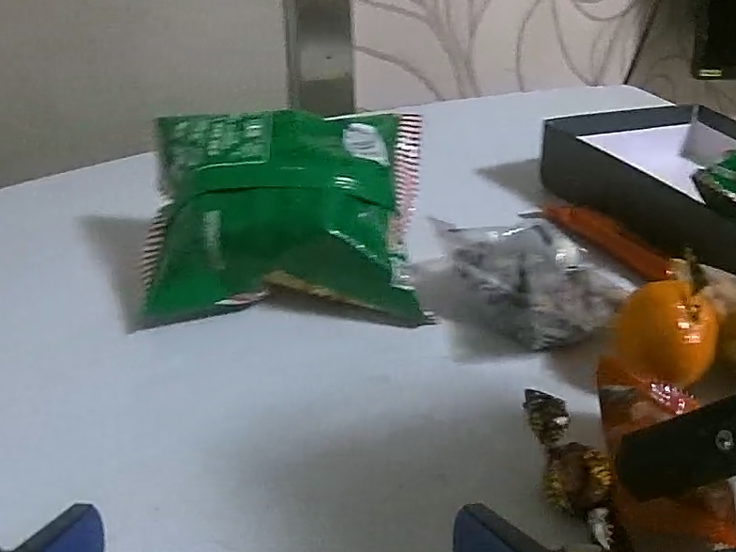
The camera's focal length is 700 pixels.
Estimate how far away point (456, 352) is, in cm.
28.2
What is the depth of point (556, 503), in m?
0.209
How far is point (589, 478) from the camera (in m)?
0.196
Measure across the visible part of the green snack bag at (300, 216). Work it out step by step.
True size ≈ 11.1 cm
Edges: (158, 216), (408, 216)
Size in the image = 408 − 158 = 250 px
